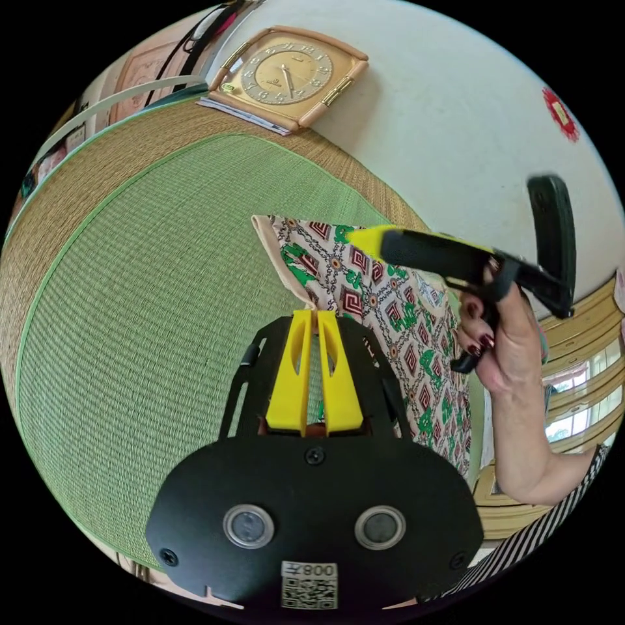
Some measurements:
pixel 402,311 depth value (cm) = 31.7
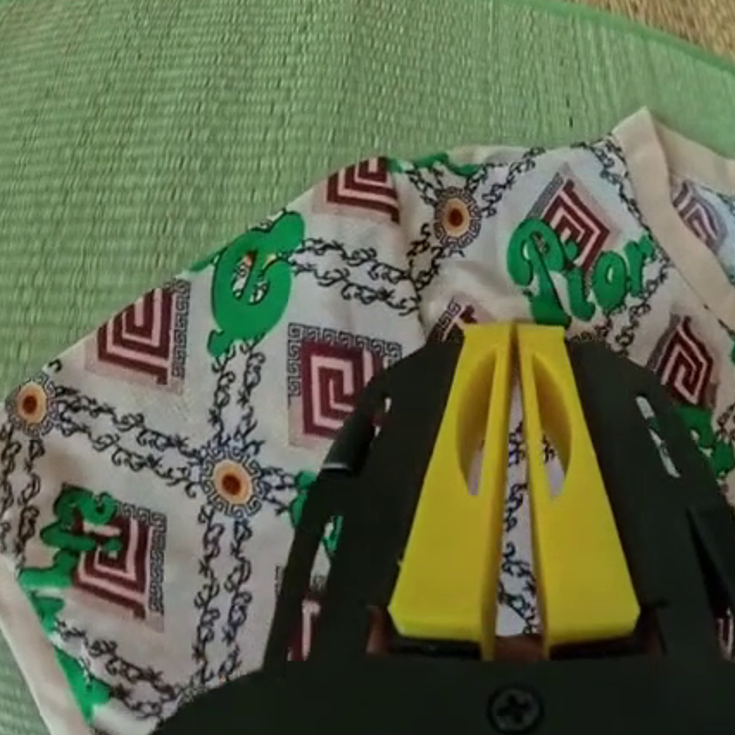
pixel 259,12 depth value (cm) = 22.3
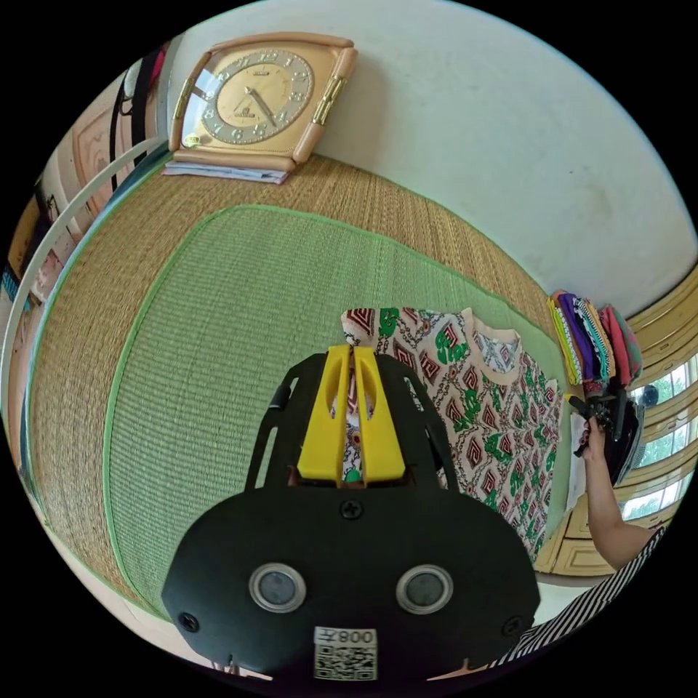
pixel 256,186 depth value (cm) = 29.7
